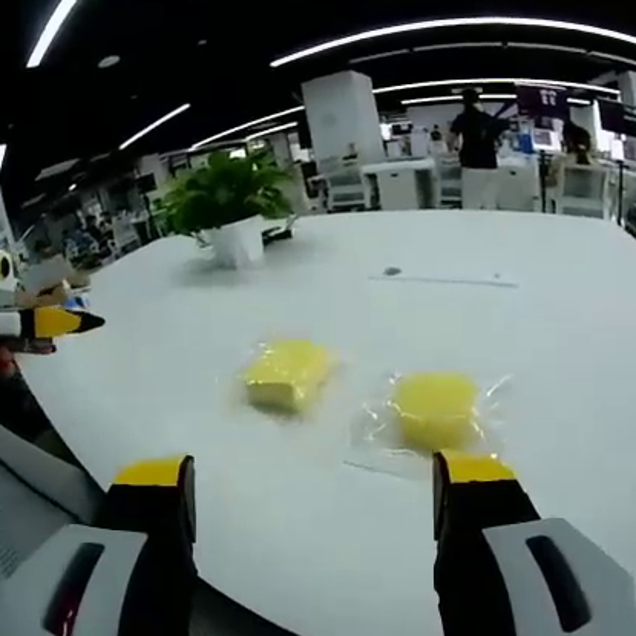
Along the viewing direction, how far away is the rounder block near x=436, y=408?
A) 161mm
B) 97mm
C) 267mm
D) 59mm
C
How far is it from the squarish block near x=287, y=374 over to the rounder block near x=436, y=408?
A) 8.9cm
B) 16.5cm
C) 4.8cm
B
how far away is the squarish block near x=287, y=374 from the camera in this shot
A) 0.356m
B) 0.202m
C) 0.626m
A
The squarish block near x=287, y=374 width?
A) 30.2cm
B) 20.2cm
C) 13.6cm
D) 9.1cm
D
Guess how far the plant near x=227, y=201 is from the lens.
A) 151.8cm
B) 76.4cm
B
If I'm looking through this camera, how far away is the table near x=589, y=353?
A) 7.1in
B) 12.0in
B
